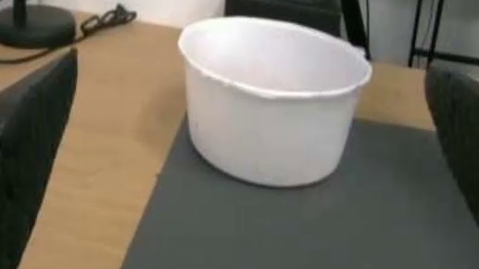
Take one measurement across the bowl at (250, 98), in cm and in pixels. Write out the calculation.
Physical span ≈ 18.2 cm
Edges: (186, 82), (351, 123)
Span in the image = √((351 - 186)² + (123 - 82)²) = 170 px
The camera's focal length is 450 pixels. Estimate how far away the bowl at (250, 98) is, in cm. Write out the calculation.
Distance = focal length · physical span / span in the image = 450 · 18.2 / 170 = 48.2 cm
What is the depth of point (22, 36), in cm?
75.2
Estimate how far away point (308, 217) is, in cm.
45.3
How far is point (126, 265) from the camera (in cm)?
38.3
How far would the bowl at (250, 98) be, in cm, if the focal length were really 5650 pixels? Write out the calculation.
Distance = focal length · physical span / span in the image = 5650 · 18.2 / 170 = 604.9 cm
